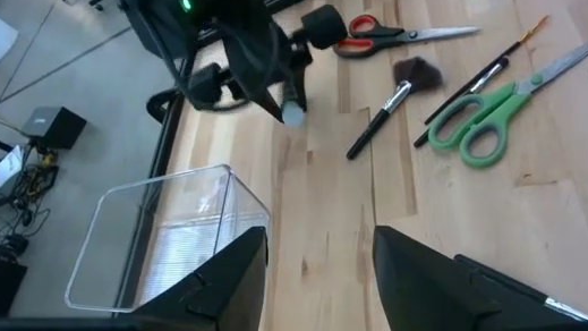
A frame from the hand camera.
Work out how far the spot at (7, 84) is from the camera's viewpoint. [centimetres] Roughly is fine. About 444 cm.
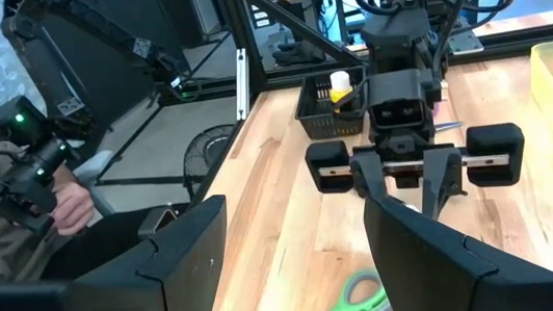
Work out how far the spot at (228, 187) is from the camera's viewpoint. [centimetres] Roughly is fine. About 52 cm.
